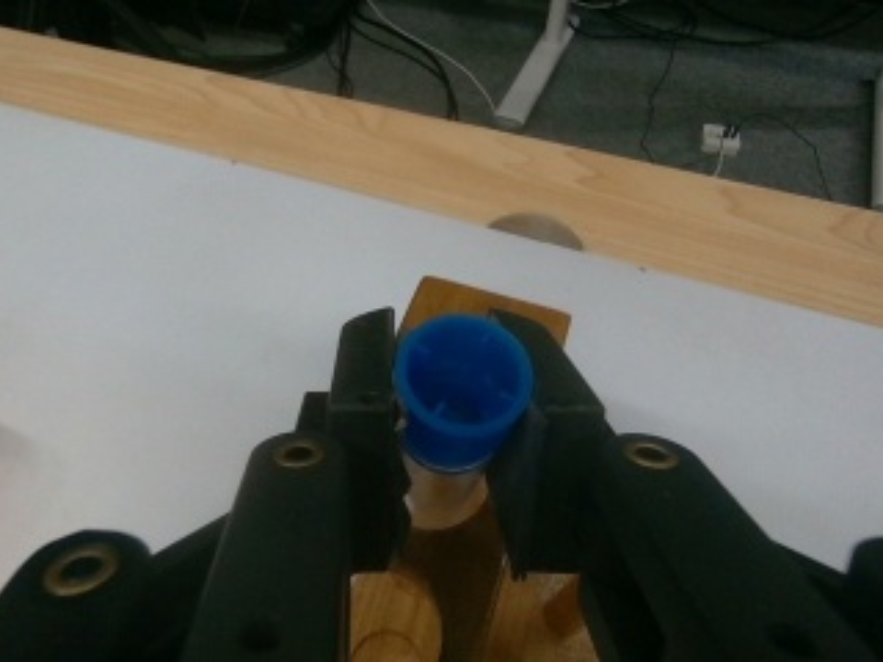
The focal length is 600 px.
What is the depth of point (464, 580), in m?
0.09
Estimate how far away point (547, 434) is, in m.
0.07
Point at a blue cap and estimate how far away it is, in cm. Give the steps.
Pixel: (464, 376)
Opposite edges: (464, 315), (464, 470)
Apparent size = 470 - 315 = 155 px
Physical size ≈ 2.2 cm
Depth = focal length · physical size / apparent size = 600 · 2.2 / 155 = 8.5 cm
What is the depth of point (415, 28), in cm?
161.8
